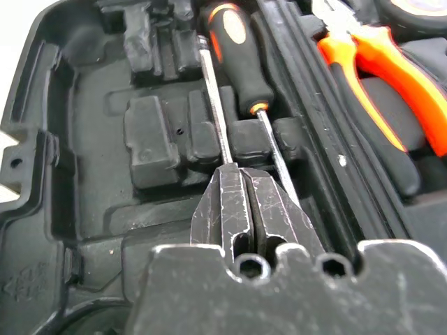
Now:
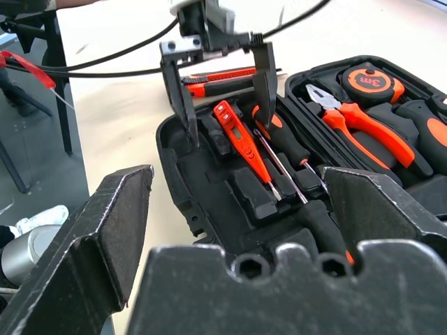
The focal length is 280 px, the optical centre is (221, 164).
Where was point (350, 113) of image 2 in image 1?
[369, 43]
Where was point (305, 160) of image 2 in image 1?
[262, 106]
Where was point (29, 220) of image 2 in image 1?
hidden
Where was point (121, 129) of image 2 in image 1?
[27, 13]
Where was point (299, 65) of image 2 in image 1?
out of view
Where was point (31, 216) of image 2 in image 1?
hidden
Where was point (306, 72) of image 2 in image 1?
out of view
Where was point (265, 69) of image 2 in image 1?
out of view
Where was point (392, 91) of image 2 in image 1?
out of view
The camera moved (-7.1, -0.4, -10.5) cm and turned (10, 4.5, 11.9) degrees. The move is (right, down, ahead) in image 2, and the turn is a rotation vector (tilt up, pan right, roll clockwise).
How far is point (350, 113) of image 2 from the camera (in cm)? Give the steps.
Same point in image 1: (369, 43)
Lens distortion: small
Corrected for the turn = (369, 43) rotated by (-10, -4.5, -11.9) degrees = (314, 78)
Disparity in x = 314 − 350 = -36 px
Pixels from centre = 314 − 221 = 93 px
Depth = (focal length × move right − pixels from centre × move ahead) ÷ disparity = (280 × (-7.1) − 93 × (-10.5)) ÷ (-36) = (-1988 − (-976.5)) ÷ (-36) = -1011.5 ÷ (-36) = 28.1 cm
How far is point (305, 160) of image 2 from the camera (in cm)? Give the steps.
Same point in image 1: (262, 106)
Lens distortion: small
Corrected for the turn = (262, 106) rotated by (-10, -4.5, -11.9) degrees = (232, 151)
Disparity in x = 232 − 305 = -73 px
Pixels from centre = 232 − 221 = 11 px
Depth = (focal length × move right − pixels from centre × move ahead) ÷ disparity = (280 × (-7.1) − 11 × (-10.5)) ÷ (-73) = (-1988 − (-115.5)) ÷ (-73) = -1872.5 ÷ (-73) = 25.7 cm
